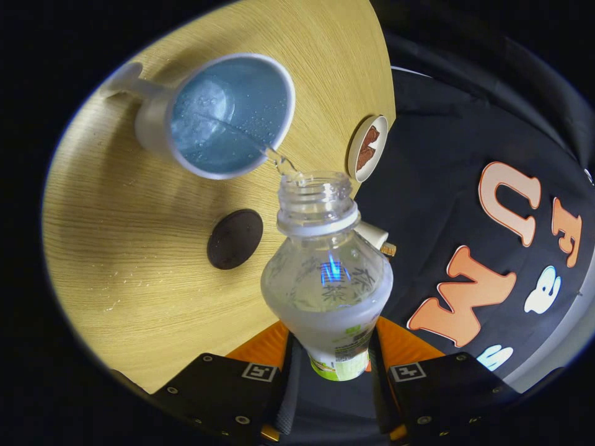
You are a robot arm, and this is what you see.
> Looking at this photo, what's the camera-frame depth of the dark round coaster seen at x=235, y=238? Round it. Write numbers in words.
thirty-two centimetres
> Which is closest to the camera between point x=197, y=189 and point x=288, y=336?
point x=288, y=336
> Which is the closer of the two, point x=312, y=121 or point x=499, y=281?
point x=312, y=121
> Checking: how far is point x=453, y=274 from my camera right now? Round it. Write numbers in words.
forty-nine centimetres
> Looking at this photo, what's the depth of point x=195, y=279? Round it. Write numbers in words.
twenty-nine centimetres
